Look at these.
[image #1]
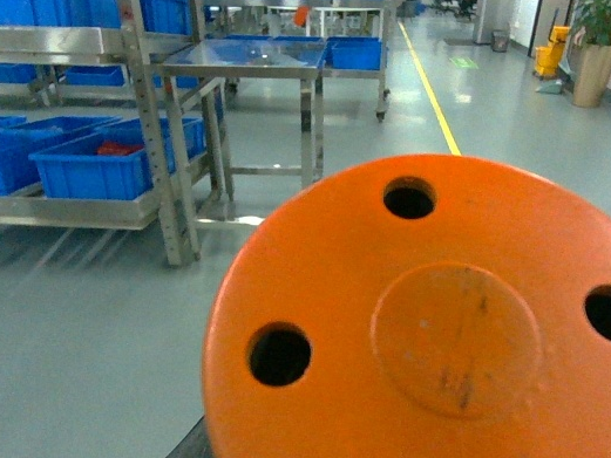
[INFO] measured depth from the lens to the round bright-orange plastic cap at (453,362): 7 centimeters
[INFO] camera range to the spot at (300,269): 8 centimeters
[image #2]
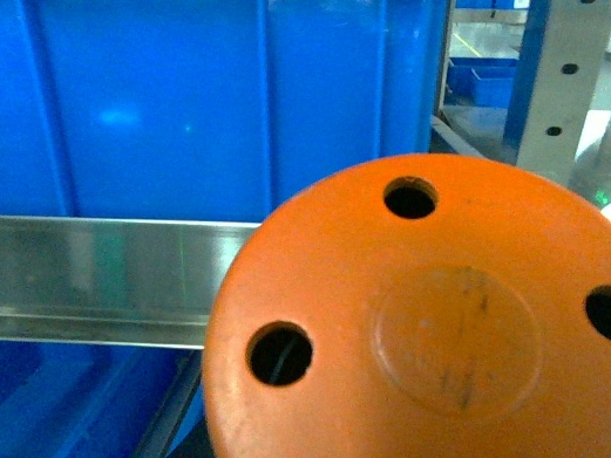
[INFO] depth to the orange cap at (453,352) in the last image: 6 centimeters
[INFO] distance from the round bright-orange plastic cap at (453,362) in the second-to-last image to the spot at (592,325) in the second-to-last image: 3 centimeters
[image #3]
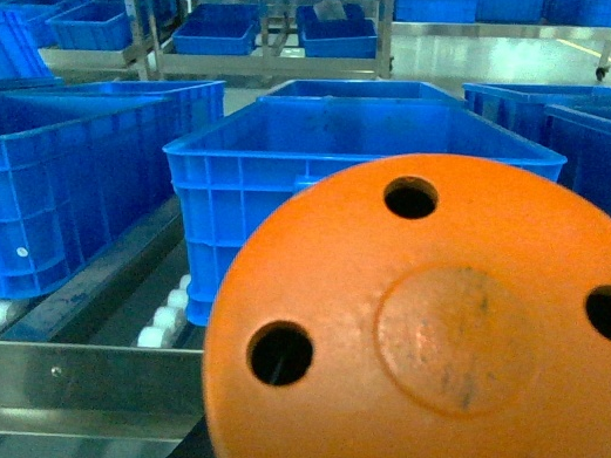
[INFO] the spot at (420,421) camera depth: 6 centimeters
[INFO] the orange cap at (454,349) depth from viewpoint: 7 centimeters
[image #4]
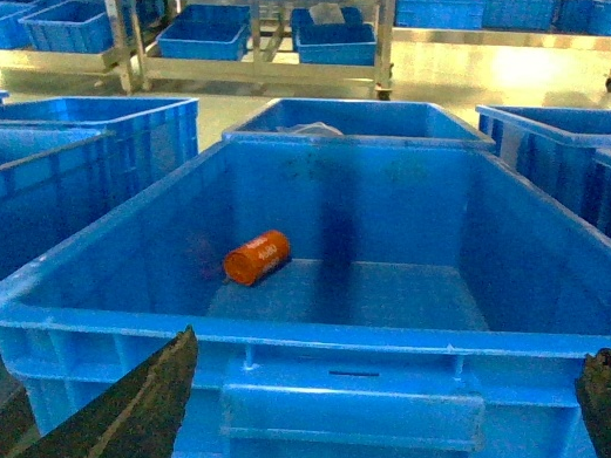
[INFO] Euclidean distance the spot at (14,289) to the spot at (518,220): 38 centimeters
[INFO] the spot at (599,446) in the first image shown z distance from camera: 6 centimeters
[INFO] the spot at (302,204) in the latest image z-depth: 60 centimeters
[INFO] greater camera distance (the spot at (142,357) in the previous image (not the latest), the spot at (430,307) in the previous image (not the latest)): the spot at (142,357) in the previous image (not the latest)
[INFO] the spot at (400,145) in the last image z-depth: 57 centimeters
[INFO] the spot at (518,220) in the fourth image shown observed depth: 41 centimeters
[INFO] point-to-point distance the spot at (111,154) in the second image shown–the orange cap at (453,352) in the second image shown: 28 centimeters
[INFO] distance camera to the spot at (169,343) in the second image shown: 30 centimeters
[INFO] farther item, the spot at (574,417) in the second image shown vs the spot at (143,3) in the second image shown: the spot at (143,3) in the second image shown
